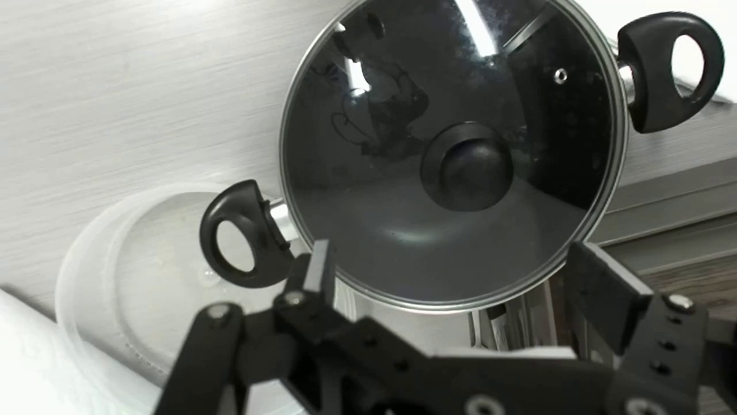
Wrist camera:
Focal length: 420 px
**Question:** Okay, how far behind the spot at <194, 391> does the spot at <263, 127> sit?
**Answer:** ~30.0 cm

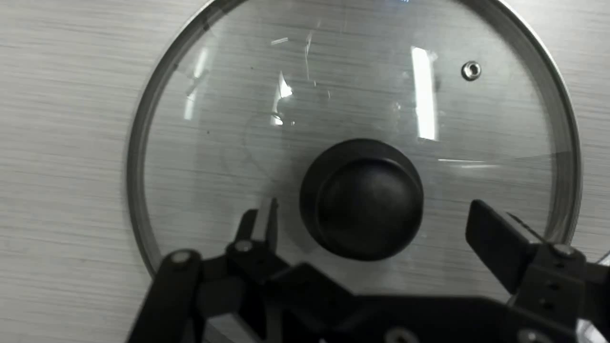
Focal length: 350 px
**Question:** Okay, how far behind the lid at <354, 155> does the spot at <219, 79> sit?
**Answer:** ~4.3 cm

